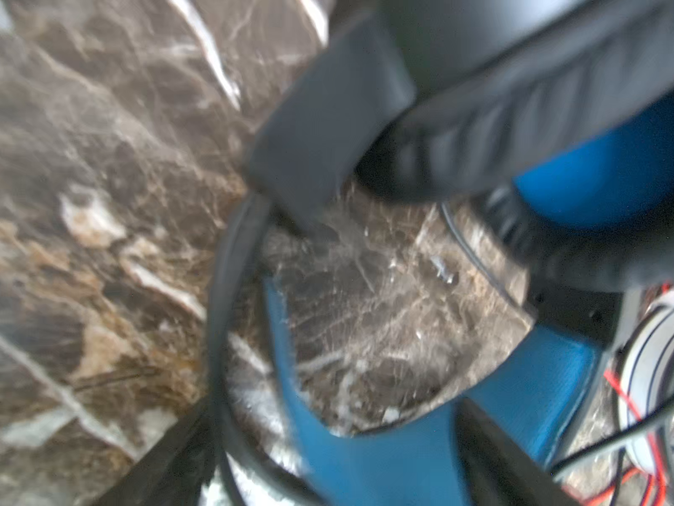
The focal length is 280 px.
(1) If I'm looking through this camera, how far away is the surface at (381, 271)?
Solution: About 13 cm
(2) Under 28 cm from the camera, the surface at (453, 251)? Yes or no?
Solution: Yes
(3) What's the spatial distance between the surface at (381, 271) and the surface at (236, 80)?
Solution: About 9 cm
